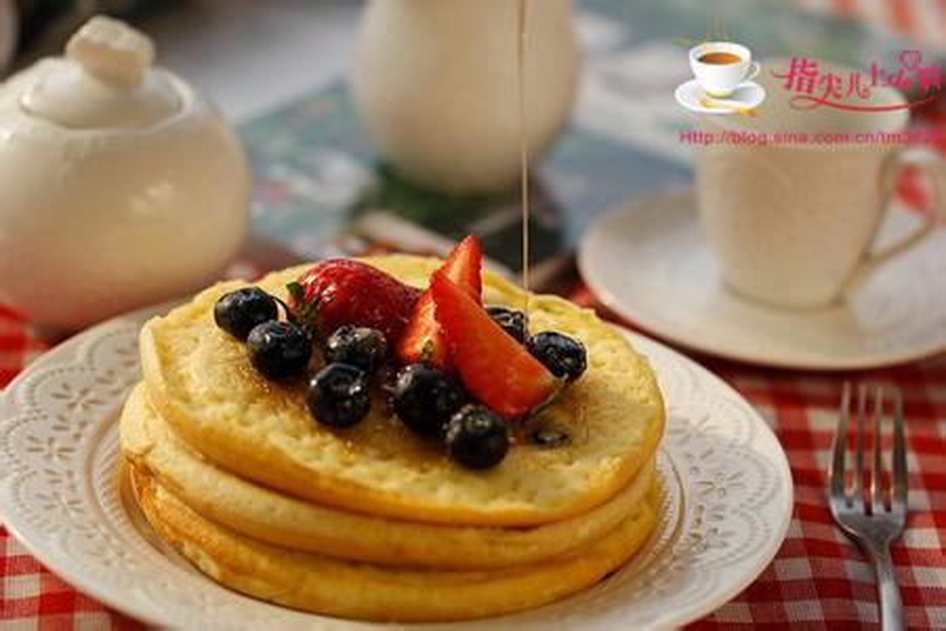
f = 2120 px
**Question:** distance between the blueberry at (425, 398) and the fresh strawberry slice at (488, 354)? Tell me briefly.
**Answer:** Just about 2.1 cm.

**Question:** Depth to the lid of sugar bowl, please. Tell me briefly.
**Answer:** 61.2 cm, roughly.

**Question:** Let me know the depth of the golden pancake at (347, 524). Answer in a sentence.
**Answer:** It's 48.2 cm away.

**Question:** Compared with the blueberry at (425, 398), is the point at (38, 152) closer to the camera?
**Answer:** Nope

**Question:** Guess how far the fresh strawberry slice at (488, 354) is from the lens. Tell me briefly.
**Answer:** Somewhere near 50.6 cm.

